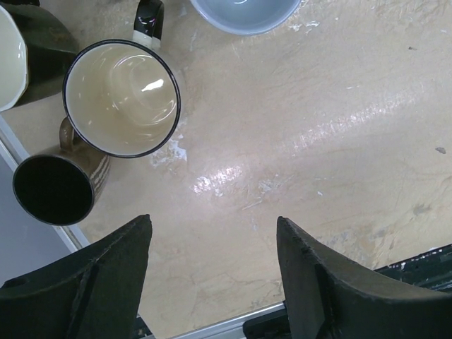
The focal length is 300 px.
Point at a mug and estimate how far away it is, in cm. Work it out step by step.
Position in the image: (59, 178)
Opposite edges: (37, 154), (92, 207)
Size in pixels = √((92 - 37)² + (207 - 154)²) = 76 px
Real size ≈ 6.1 cm
Depth = focal length × real size / size in pixels = 300 × 6.1 / 76 = 24.1 cm
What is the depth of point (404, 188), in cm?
36.6
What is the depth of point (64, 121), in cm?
24.4
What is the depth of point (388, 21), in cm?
29.6
